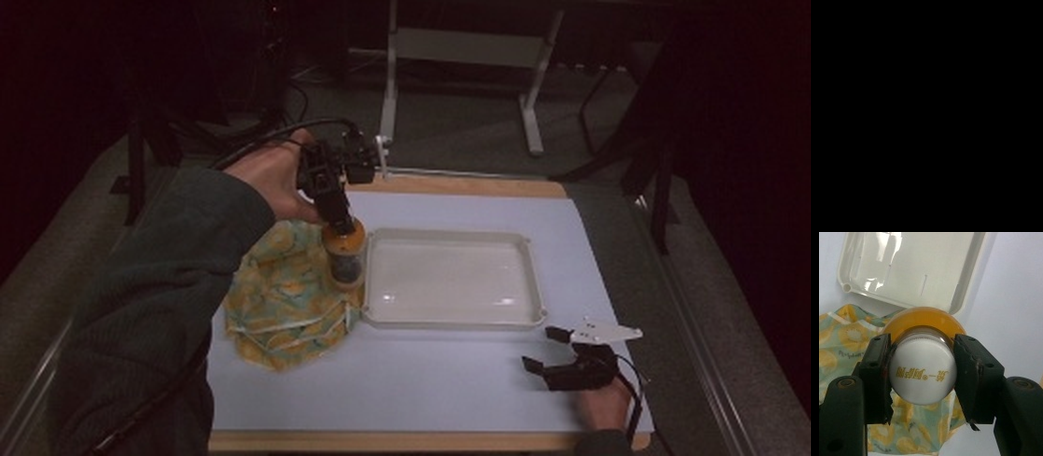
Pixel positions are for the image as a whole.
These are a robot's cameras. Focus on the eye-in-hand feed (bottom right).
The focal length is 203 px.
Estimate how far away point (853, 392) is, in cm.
6.9
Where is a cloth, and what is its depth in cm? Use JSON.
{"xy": [822, 358], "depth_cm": 26.7}
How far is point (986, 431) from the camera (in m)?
0.357
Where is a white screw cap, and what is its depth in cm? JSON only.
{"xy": [921, 372], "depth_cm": 9.1}
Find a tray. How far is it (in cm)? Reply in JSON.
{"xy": [847, 264], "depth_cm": 32.9}
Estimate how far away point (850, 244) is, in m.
0.320
